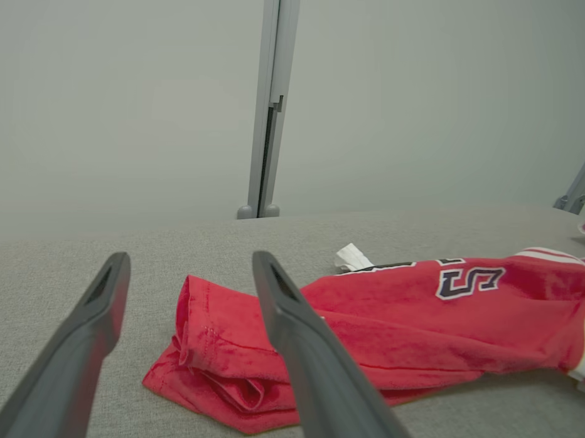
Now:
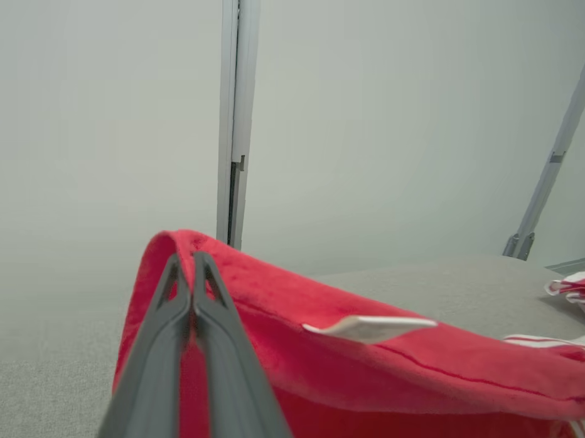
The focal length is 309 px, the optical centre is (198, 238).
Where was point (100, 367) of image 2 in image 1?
[147, 261]
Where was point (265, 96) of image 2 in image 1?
[307, 34]
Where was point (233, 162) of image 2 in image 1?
[271, 103]
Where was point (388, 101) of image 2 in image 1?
[437, 42]
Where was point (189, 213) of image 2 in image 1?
[225, 155]
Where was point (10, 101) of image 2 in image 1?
[61, 38]
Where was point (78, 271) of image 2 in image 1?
[119, 207]
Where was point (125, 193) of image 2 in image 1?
[165, 132]
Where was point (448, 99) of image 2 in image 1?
[502, 44]
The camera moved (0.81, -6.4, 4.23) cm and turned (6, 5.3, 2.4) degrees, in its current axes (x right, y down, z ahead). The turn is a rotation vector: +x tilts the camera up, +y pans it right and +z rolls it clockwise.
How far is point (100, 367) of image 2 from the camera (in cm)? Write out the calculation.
In image 1: (147, 261)
Lens distortion: small
Corrected for the turn = (147, 261) rotated by (-6, -5.3, -2.4) degrees = (118, 298)
Disparity in y = 298 − 367 = -69 px
Pixels from centre = 298 − 238 = 60 px
Depth = (focal length × move down − pixels from centre × move ahead) ÷ disparity = (309 × (-6.4) − 60 × 4.23) ÷ (-69) = (-1977.6 − 253.8) ÷ (-69) = -2231.4 ÷ (-69) = 32.3 cm
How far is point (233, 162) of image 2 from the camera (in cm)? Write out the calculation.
In image 1: (271, 103)
Lens distortion: small
Corrected for the turn = (271, 103) rotated by (-6, -5.3, -2.4) degrees = (234, 140)
Disparity in y = 140 − 162 = -22 px
Pixels from centre = 140 − 238 = -98 px
Depth = (focal length × move down − pixels from centre × move ahead) ÷ disparity = (309 × (-6.4) − (-98) × 4.23) ÷ (-22) = (-1977.6 − (-414.54)) ÷ (-22) = -1563.06 ÷ (-22) = 71.0 cm
